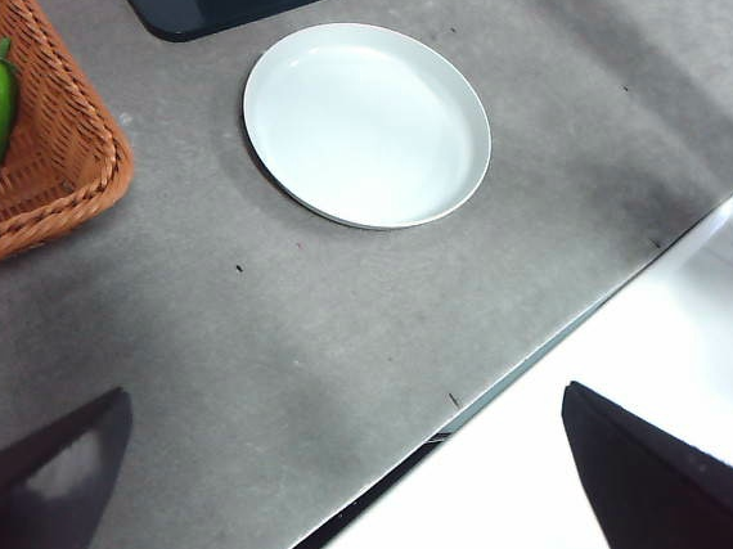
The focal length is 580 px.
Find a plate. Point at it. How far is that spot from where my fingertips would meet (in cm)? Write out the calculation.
Where the fingertips would meet: at (353, 400), depth ~ 12.3 cm
Plate: at (369, 127), depth ~ 44.1 cm
Forward = object depth - fingertip depth = 44.1 - 12.3 = 31.8 cm
Right of the fingertips ~ 1.5 cm
Down from the fingertips ~ -13.0 cm
Straight-line distance = sqrt(forward**2 + right**2 + down**2) = sqrt(31.8**2 + 1.5**2 + (-13.0)**2) = 34.4 cm
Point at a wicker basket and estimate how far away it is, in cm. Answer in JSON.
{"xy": [66, 169], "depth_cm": 35.6}
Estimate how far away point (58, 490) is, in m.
0.096
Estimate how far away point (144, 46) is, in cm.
43.5
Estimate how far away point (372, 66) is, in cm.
46.8
